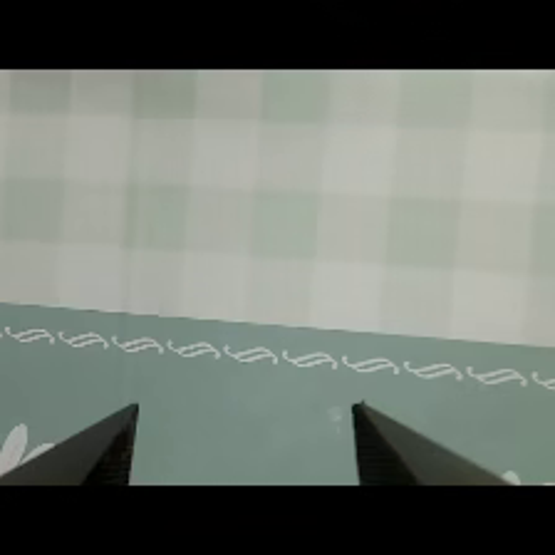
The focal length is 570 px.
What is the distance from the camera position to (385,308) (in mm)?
337

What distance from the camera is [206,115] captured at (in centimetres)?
34.7

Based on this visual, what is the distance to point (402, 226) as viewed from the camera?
1.098 feet

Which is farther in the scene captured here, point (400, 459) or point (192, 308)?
point (192, 308)

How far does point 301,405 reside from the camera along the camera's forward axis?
344mm

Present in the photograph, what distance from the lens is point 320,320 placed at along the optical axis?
1.121ft

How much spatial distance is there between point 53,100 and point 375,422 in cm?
29.4

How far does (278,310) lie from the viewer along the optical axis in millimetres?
345

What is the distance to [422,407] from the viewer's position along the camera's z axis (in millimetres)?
335

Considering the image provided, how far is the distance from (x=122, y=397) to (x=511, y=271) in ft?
0.804

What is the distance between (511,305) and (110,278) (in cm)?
24.0

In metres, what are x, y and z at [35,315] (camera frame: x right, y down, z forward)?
(-0.131, 0.005, 0.363)

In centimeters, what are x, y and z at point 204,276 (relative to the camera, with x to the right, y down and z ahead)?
(-2.3, -2.0, 35.0)

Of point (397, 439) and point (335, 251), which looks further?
point (335, 251)

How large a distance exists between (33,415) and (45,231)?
0.118m

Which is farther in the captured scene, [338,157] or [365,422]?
[338,157]

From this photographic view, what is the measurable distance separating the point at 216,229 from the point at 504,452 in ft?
0.700

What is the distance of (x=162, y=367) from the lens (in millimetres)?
354

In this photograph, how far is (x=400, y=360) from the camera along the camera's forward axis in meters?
0.336

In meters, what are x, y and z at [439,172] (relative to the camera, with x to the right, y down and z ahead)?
(0.116, -0.079, 0.332)
